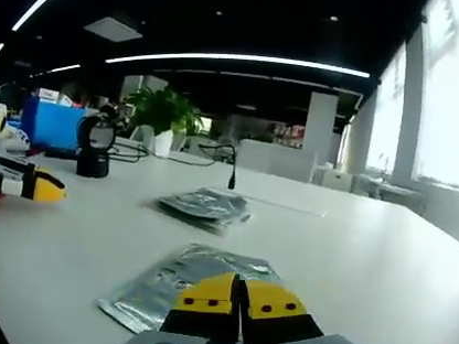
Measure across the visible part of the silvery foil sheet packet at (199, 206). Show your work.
Physical size: about 15.5 cm
Edges: (160, 198), (249, 218)
Apparent size = sqrt((249 - 160)^2 + (218 - 198)^2) = 91 px
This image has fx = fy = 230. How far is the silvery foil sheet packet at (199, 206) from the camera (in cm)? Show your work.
Depth = focal length * physical size / apparent size = 230 * 15.5 / 91 = 39.2 cm
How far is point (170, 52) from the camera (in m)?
4.11
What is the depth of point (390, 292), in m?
0.21
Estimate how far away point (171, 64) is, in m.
4.68
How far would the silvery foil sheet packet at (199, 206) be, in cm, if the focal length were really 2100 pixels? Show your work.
Depth = focal length * physical size / apparent size = 2100 * 15.5 / 91 = 357.7 cm
